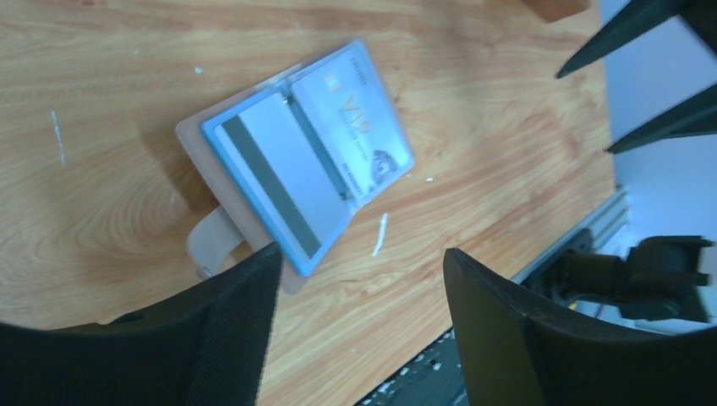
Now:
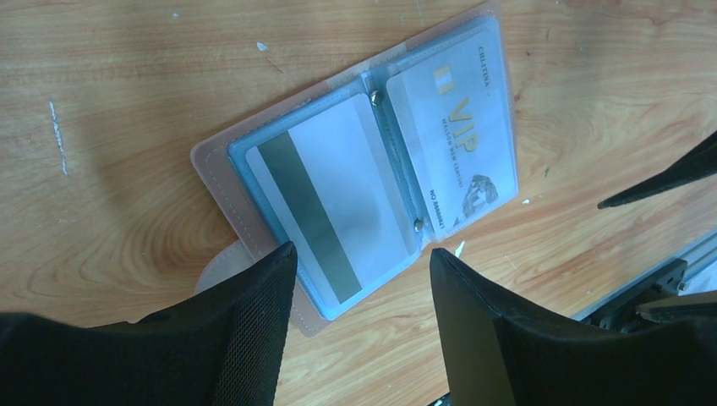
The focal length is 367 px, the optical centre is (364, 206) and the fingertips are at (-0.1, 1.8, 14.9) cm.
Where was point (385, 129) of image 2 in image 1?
[300, 121]
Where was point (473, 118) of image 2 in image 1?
[361, 108]
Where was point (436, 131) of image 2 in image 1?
[336, 119]
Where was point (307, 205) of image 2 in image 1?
[265, 172]
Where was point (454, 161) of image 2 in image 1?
[356, 140]
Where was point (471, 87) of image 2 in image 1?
[353, 86]
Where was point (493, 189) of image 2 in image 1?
[392, 161]
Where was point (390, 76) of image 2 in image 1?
[293, 82]
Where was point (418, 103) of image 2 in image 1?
[317, 100]
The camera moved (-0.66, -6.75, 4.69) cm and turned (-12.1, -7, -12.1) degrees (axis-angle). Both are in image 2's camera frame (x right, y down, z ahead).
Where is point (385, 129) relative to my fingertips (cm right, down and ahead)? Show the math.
Match in image 1: (300, 121)
Lens distortion: small
Corrected for the turn = (300, 121) rotated by (12.1, 7, 12.1) degrees = (371, 28)
Disparity in y = 28 - 129 = -101 px
Pixels from centre = 28 - 206 = -178 px
Depth = (focal length · move down - pixels from centre · move ahead) / disparity = (367 · (-6.75) - (-178) · 4.69) / (-101) = (-2477.25 - (-834.82)) / (-101) = -1642.43 / (-101) = 16.3 cm
Right of the camera = (x - centre x) · depth / focal length = (385 - 364) · 16.3 / 367 = 0.9 cm
Down from the camera = (y - centre y) · depth / focal length = (129 - 206) · 16.3 / 367 = -3.4 cm
From the fingertips = (right, down, depth) - fingertips = (0.9, -3.4, 16.3) - (-0.1, 1.8, 14.9) = (1.0, -5.2, 1.4) cm
Would the fingertips close on that exact spot? no
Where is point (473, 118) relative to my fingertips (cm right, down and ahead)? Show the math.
Match in image 1: (361, 108)
Lens distortion: small
Corrected for the turn = (361, 108) rotated by (12.1, 7, 12.1) degrees = (439, 24)
Disparity in y = 24 - 118 = -94 px
Pixels from centre = 24 - 206 = -182 px
Depth = (focal length · move down - pixels from centre · move ahead) / disparity = (367 · (-6.75) - (-182) · 4.69) / (-94) = (-2477.25 - (-853.58)) / (-94) = -1623.67 / (-94) = 17.3 cm
Right of the camera = (x - centre x) · depth / focal length = (473 - 364) · 17.3 / 367 = 5.1 cm
Down from the camera = (y - centre y) · depth / focal length = (118 - 206) · 17.3 / 367 = -4.1 cm
From the fingertips = (right, down, depth) - fingertips = (5.1, -4.1, 17.3) - (-0.1, 1.8, 14.9) = (5.2, -5.9, 2.4) cm
Would the fingertips close on that exact spot? no
